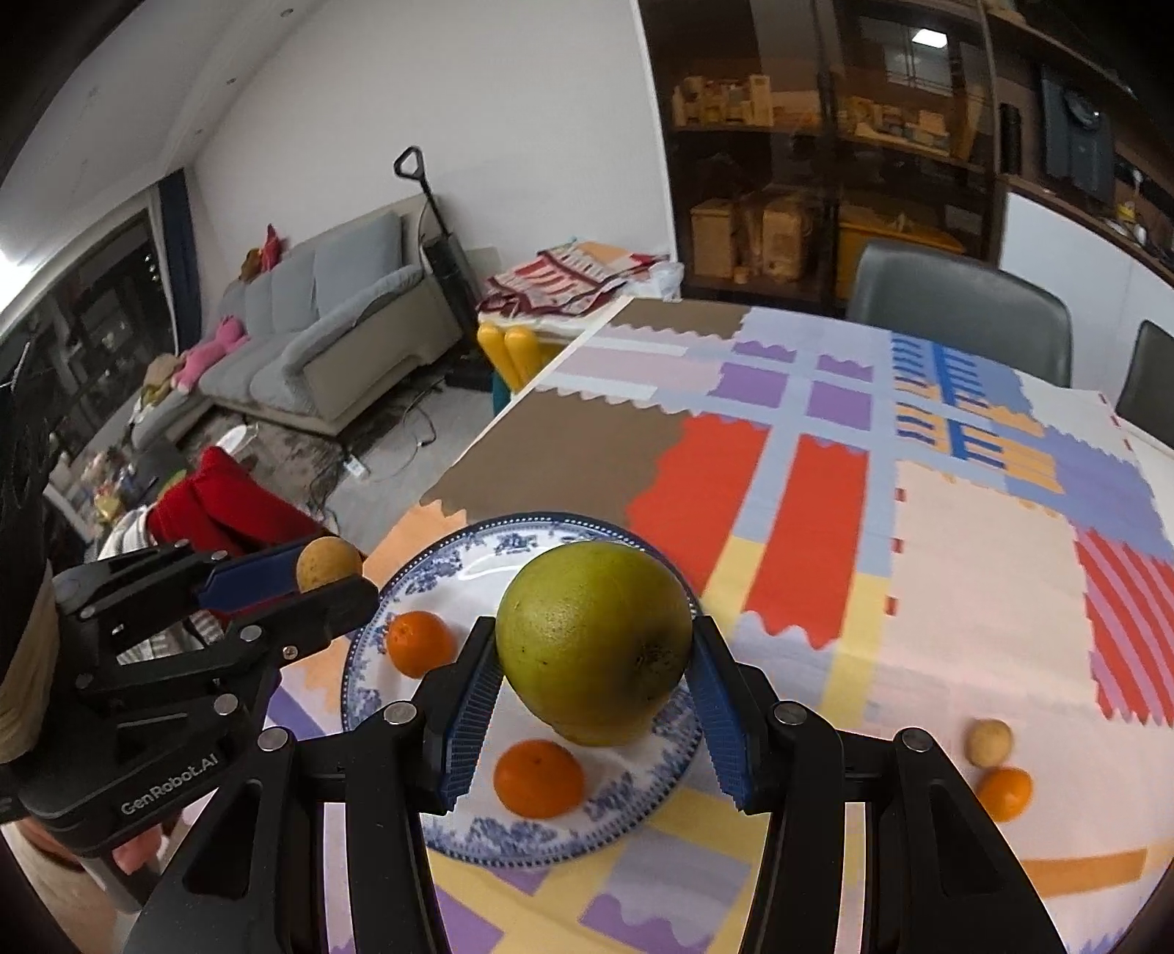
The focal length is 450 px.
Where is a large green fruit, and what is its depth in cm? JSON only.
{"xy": [593, 621], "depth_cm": 9.1}
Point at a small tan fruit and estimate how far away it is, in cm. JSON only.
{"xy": [328, 558], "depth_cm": 13.9}
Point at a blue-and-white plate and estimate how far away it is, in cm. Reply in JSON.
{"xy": [462, 574], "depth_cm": 28.9}
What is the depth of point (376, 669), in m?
0.243
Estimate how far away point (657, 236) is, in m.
1.364
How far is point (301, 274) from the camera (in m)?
2.016
